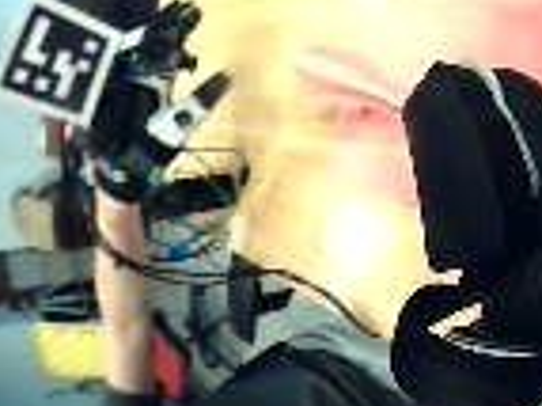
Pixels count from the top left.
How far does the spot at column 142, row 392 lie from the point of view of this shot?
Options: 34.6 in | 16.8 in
16.8 in
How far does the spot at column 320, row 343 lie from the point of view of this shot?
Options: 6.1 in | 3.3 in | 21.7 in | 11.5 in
21.7 in
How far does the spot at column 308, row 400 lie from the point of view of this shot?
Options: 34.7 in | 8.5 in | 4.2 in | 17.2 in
17.2 in
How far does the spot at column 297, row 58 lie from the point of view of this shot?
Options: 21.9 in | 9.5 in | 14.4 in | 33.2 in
14.4 in
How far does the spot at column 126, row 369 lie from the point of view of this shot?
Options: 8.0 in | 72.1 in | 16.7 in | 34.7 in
16.7 in
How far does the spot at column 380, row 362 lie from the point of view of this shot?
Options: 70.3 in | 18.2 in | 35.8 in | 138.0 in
18.2 in
